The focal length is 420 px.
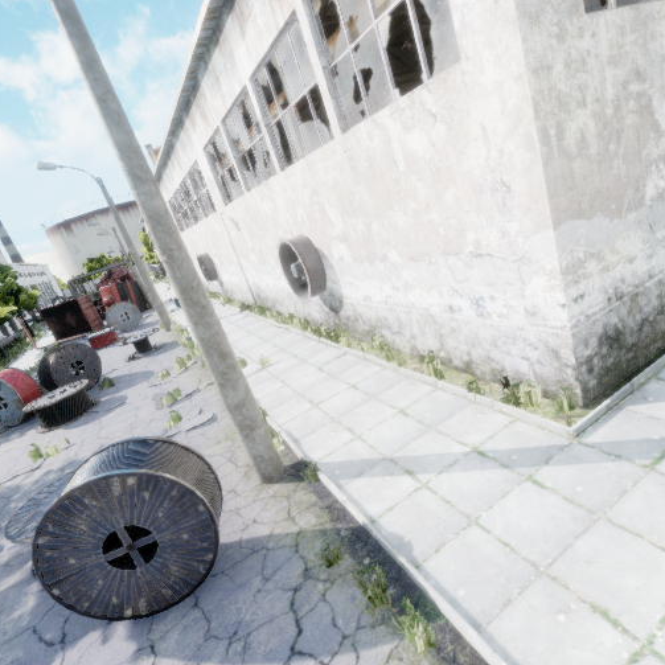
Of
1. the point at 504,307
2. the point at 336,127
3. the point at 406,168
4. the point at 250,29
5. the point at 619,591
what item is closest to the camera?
the point at 619,591

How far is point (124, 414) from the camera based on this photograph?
44.9 feet

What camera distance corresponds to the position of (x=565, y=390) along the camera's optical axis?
6494mm

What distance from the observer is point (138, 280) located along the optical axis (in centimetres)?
3892

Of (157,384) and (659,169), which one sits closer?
(659,169)

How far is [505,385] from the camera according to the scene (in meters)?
7.74

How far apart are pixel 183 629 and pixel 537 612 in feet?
13.4

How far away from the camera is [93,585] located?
212 inches

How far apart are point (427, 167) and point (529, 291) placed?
2.76 meters

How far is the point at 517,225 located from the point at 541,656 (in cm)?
513

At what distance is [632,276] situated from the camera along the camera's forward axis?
6.56m

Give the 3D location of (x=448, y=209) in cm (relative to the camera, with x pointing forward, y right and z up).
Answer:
(722, 203, 214)

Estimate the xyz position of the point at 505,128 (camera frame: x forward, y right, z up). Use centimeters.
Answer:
(563, 237, 278)

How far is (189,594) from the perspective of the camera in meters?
5.65

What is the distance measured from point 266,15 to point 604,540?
1185 centimetres

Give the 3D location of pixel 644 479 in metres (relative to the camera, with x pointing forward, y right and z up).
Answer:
(4.95, 3.75, -1.76)

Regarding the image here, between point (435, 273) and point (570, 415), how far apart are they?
11.5ft

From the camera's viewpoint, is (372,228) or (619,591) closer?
(619,591)

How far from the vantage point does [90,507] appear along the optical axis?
5123 millimetres

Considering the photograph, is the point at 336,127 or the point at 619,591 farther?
the point at 336,127

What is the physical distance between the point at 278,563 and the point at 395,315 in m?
6.24

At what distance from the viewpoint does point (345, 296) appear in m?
12.5

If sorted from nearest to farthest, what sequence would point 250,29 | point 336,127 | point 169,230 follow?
point 169,230, point 336,127, point 250,29
